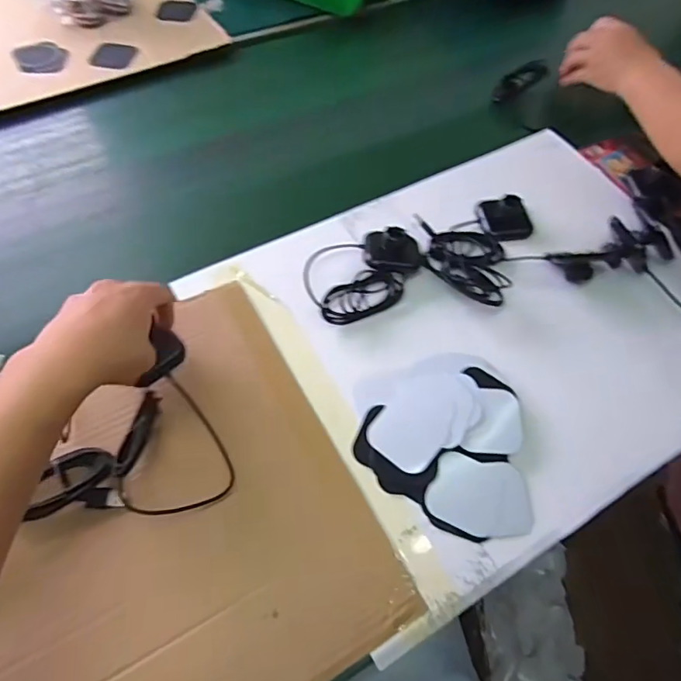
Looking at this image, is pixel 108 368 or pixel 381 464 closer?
pixel 108 368

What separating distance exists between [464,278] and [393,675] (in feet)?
1.294

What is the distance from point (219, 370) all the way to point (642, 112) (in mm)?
555

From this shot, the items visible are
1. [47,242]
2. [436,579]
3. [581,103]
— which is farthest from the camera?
[581,103]

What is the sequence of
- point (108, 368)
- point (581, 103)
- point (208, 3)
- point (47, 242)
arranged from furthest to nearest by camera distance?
point (208, 3) → point (581, 103) → point (47, 242) → point (108, 368)

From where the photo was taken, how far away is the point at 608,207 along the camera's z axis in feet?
1.867

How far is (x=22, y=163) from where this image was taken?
59.1 cm

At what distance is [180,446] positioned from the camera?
0.420 m

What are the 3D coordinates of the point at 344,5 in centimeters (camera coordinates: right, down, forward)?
(0.6, -50.2, 75.7)

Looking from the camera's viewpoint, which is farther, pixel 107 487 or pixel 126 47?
pixel 126 47

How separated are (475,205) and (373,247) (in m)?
0.147

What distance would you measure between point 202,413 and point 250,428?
44 mm

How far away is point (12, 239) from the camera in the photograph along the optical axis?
550mm

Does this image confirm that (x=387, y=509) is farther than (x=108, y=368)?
Yes

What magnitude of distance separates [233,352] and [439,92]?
51.7 centimetres

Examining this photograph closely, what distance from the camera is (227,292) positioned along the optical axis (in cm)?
50.2

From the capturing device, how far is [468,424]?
431 millimetres

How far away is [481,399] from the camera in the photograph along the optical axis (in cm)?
44.3

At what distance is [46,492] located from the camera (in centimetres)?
38.7

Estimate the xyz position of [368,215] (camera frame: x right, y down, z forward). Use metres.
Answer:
(0.032, -0.141, 0.570)

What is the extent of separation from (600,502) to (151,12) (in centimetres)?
87.2

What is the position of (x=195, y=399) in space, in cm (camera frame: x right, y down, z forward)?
(-12.7, 5.2, 44.2)

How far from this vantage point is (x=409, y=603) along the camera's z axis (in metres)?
0.375
